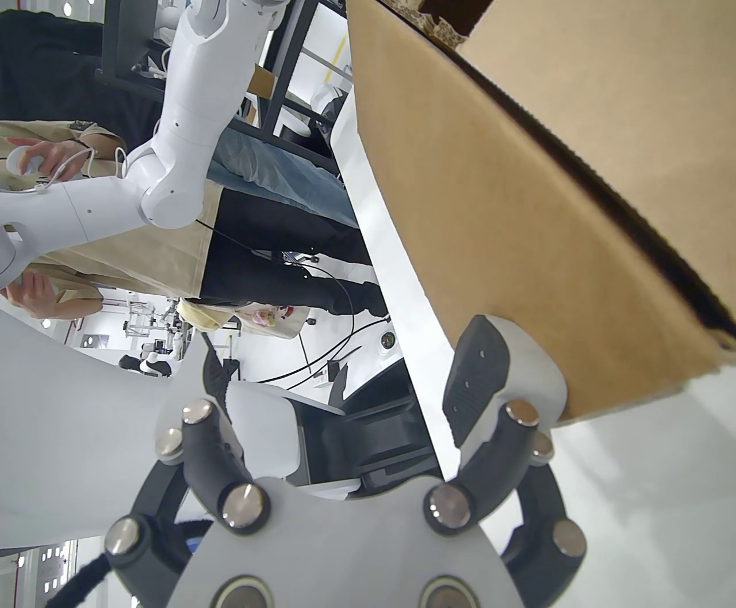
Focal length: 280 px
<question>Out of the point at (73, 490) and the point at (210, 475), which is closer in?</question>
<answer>point at (210, 475)</answer>
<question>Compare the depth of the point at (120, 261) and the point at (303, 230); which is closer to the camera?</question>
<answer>point at (120, 261)</answer>
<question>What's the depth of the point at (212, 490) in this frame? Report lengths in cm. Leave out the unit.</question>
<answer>6.3</answer>
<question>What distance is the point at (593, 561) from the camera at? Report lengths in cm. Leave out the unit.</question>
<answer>16.0</answer>
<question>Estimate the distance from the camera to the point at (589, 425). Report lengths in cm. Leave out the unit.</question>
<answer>17.2</answer>
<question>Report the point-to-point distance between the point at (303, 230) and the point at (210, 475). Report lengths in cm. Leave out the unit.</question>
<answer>94.4</answer>
